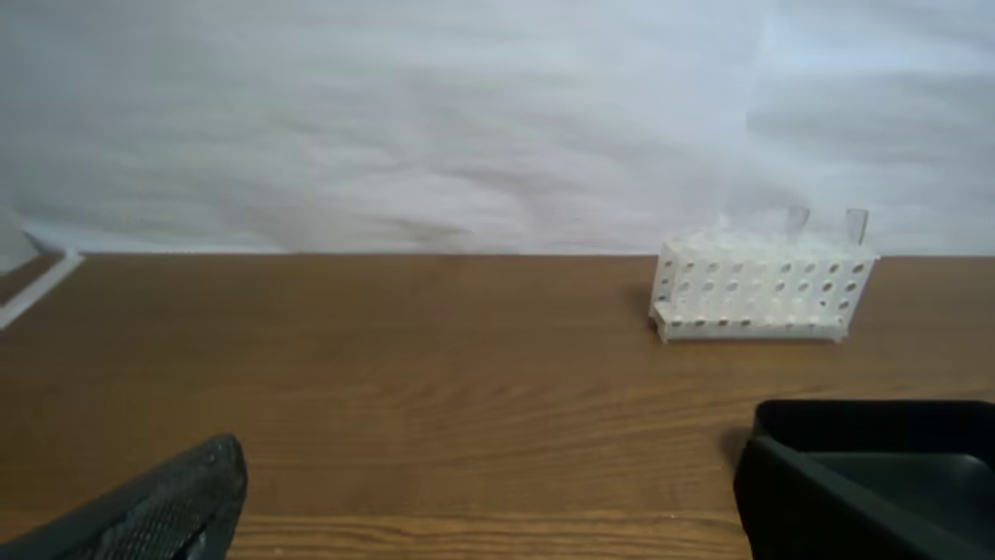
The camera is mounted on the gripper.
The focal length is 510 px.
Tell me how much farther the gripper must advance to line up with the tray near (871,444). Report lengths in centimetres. 20.0 cm.
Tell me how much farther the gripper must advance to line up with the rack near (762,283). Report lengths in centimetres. 34.2 cm.
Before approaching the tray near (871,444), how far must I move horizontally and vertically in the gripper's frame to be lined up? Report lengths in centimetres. 26.4 cm to the right, then 18.3 cm down.
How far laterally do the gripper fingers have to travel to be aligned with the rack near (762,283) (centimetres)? 23.9 cm to the right.
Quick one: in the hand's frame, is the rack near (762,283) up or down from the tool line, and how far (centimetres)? 12.9 cm down.
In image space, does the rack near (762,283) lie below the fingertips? No.
